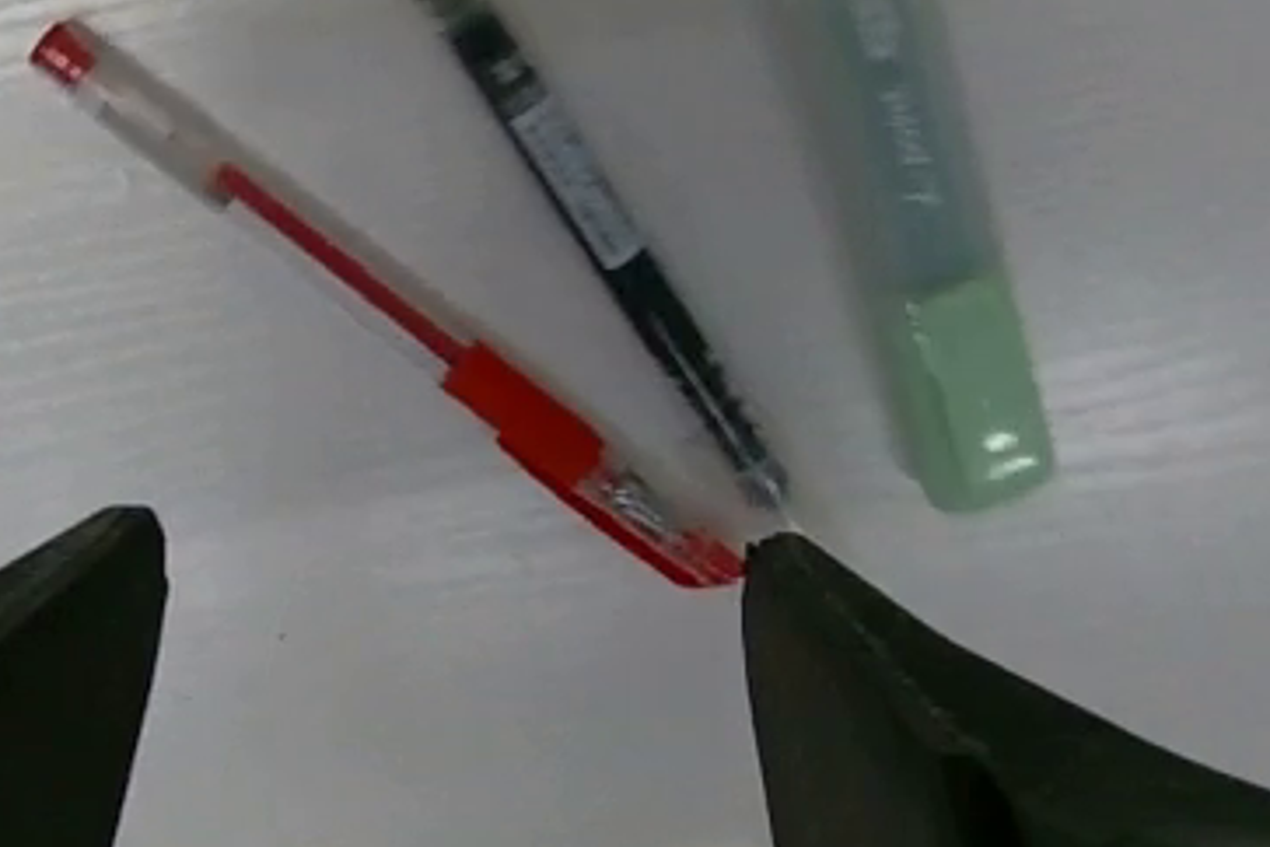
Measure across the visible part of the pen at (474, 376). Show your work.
Physical span ≈ 15.0 cm
Edge pixels: (49, 29), (726, 583)
Apparent span = √((726 − 49)² + (583 − 29)²) = 875 px
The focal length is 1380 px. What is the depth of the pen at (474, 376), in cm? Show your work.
Depth = focal length × physical span ÷ apparent span = 1380 × 15.0 ÷ 875 = 23.7 cm
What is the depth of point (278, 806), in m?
0.269
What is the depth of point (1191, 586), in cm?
26.5
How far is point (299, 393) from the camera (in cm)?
23.8
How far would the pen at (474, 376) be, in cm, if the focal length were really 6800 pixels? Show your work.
Depth = focal length × physical span ÷ apparent span = 6800 × 15.0 ÷ 875 = 116.6 cm
